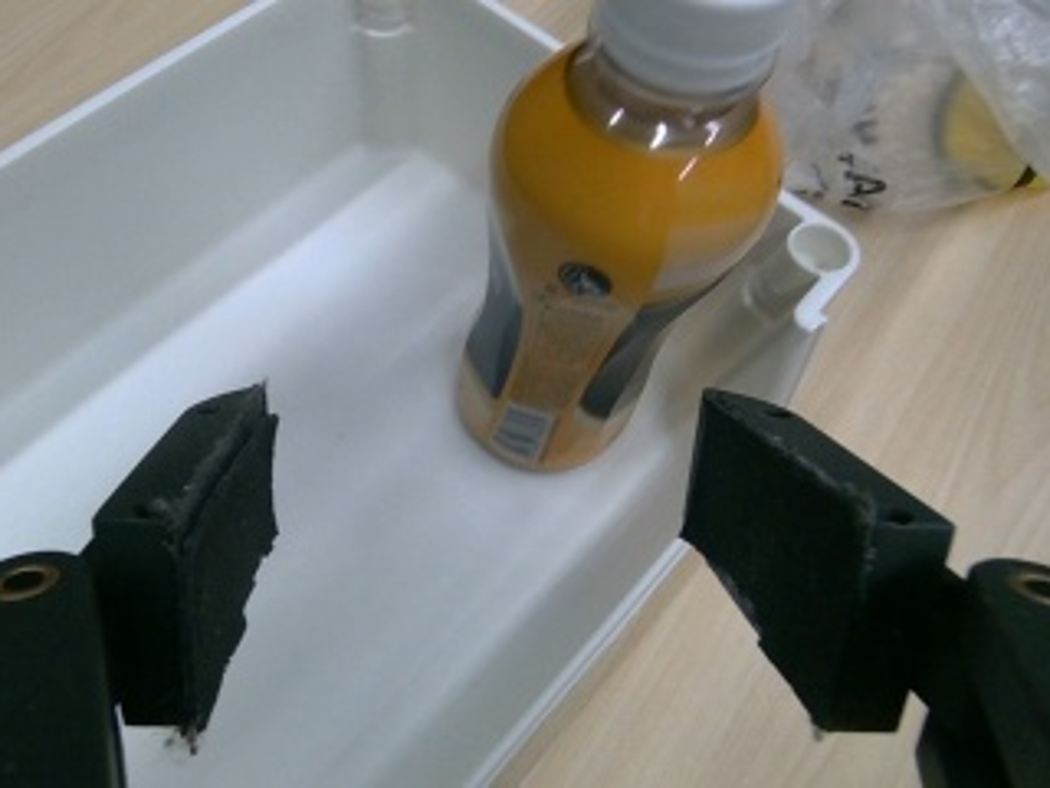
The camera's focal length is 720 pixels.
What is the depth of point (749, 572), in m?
0.088
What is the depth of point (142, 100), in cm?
21.6
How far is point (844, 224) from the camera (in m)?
0.294
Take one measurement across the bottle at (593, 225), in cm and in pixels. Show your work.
Actual size ≈ 5.2 cm
Edges: (489, 211), (746, 247)
Apparent size = √((746 - 489)² + (247 - 211)²) = 260 px
